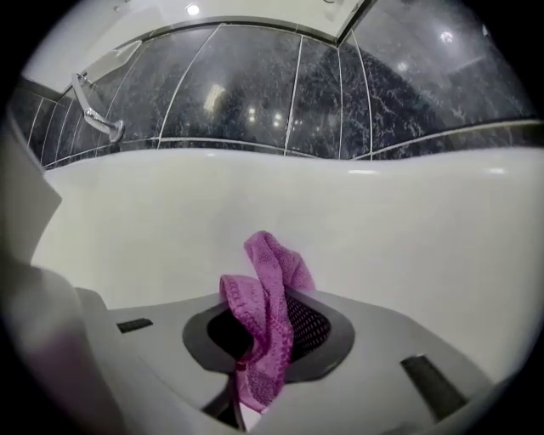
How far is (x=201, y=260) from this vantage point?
0.122 meters

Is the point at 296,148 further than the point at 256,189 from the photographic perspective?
Yes

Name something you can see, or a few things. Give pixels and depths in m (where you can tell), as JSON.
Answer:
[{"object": "chrome grab rail", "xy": [93, 115]}, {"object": "purple cloth", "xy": [268, 306], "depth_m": 0.082}, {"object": "white bathtub", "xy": [390, 238]}]

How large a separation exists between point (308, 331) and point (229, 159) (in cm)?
16.2

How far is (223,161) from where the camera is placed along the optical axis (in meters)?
0.123

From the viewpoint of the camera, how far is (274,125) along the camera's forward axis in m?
0.192

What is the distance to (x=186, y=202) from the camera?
4.74 inches

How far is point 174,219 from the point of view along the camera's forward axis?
121 mm

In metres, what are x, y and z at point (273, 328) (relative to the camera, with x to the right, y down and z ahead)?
(0.001, 0.074, 0.072)

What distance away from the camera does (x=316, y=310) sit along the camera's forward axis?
0.063 m

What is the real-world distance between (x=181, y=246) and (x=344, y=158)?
28.1 cm

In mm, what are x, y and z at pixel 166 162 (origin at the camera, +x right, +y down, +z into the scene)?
(-126, -68, 120)

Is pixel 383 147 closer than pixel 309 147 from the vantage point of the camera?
Yes

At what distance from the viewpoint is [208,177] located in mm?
120

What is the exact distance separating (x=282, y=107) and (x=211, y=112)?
0.414ft

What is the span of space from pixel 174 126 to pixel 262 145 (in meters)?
0.166

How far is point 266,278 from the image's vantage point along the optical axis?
95mm

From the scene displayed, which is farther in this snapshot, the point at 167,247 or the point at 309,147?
the point at 309,147
